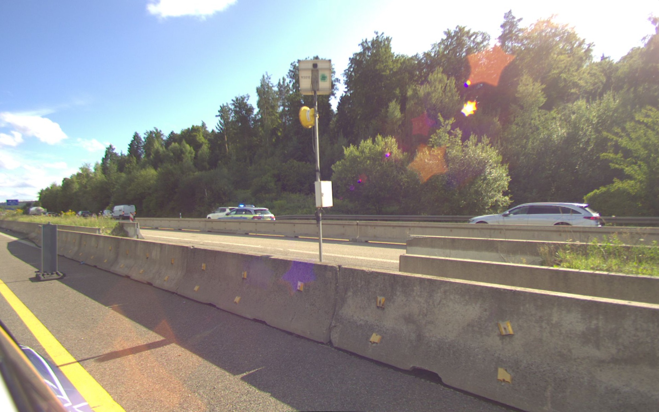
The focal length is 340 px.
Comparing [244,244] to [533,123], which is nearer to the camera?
[244,244]

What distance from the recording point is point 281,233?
16.7 meters

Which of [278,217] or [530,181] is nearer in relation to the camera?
[278,217]

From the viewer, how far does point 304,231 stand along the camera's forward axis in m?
15.7

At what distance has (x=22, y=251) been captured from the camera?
14.0 m

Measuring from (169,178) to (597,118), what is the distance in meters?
61.0

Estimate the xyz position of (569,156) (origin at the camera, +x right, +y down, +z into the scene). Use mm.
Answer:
(25267, -4881, 35253)

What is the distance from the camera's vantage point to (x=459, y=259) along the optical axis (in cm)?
593

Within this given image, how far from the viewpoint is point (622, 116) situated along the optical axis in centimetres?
3507

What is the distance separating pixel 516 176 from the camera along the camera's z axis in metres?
36.0

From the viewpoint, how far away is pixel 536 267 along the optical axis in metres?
5.11

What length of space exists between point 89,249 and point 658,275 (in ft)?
39.3

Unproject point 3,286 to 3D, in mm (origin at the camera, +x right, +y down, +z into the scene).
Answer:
(-6606, 1637, 7063)

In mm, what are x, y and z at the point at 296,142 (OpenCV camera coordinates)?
(-5828, -12625, 71686)

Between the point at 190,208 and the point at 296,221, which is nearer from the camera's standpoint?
the point at 296,221

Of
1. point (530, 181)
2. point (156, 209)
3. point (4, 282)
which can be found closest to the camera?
point (4, 282)

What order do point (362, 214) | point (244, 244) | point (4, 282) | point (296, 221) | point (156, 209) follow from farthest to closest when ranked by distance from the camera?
point (156, 209)
point (362, 214)
point (296, 221)
point (244, 244)
point (4, 282)

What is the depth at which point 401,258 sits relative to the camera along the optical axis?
9101 millimetres

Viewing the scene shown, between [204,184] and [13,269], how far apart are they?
150 ft

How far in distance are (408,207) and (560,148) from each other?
20.1 m

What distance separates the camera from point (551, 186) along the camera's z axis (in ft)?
112

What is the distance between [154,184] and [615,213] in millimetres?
70872

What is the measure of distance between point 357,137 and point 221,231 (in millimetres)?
45290
